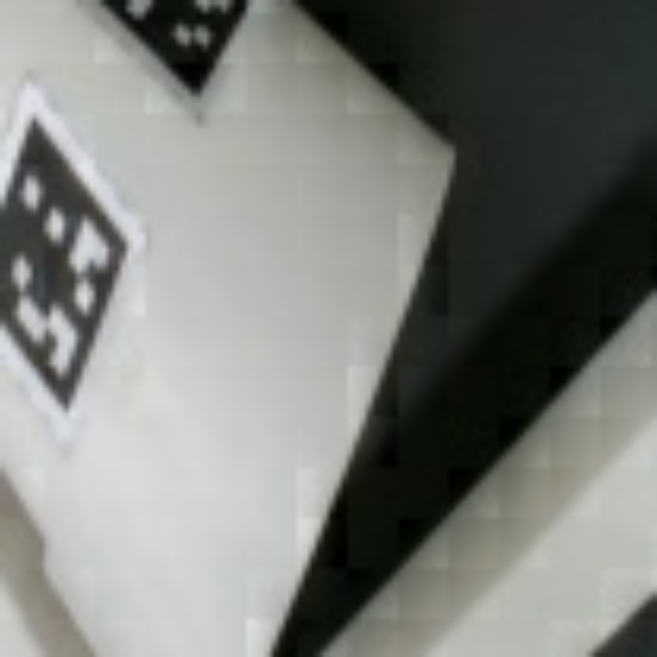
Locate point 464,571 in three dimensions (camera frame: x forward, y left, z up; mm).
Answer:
(228, -31, -32)

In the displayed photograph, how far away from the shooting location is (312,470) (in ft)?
0.51

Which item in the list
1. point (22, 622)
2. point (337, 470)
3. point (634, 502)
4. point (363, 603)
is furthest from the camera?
point (363, 603)

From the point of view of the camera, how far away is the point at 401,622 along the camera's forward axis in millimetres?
237

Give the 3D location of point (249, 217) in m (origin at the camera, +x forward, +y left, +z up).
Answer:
(0.160, 0.013, 0.010)

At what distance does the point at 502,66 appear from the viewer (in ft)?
0.73

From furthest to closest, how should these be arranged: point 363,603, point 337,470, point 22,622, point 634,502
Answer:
point 363,603 → point 22,622 → point 634,502 → point 337,470

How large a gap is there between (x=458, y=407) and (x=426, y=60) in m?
0.05

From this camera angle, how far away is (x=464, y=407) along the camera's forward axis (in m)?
0.24

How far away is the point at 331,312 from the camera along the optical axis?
6.19 inches

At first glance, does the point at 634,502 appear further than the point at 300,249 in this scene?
Yes

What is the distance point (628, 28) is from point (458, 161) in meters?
0.04

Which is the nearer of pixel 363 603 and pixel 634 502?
pixel 634 502

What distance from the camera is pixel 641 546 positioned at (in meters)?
0.21

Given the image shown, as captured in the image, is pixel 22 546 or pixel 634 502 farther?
pixel 22 546

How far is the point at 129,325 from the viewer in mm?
160

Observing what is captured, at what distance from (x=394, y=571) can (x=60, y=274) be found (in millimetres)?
115

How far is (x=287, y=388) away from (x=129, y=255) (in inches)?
1.11

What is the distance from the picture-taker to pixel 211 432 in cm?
15.8

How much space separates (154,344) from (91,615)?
35 millimetres

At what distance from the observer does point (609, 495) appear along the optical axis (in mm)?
209

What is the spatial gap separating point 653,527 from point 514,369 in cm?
4.2

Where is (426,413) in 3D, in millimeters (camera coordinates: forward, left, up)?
(242, -24, -12)
